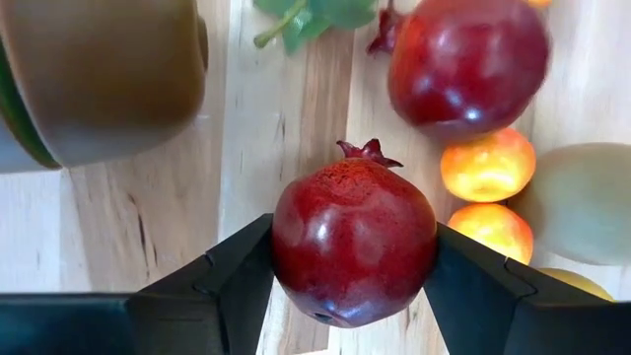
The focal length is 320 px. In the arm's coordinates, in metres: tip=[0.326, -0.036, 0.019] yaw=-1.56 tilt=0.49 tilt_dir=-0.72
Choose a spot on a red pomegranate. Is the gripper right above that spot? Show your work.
Red pomegranate: pixel (353, 240)
Where the gripper would land: (347, 236)
Offset right in the picture ≈ -0.011 m
Offset up in the picture ≈ 0.003 m
Picture right, in the arm's axes = (cos(yaw), sin(yaw)) = (cos(-1.56), sin(-1.56)) = (0.011, -1.000)
Picture up, in the arm's axes = (-sin(yaw), cos(yaw)) = (1.000, 0.011)
Move = offset right × picture right + offset up × picture up = -0.011 × (0.011, -1.000) + 0.003 × (1.000, 0.011) = (0.003, 0.011) m
New position = tip + move = (0.326, -0.036) + (0.003, 0.011) = (0.329, -0.025) m
Length of the move = √(0.003² + 0.011²) = 0.011 m
Lined up (within 0.02 m)? 0.011 < 0.02, so yes
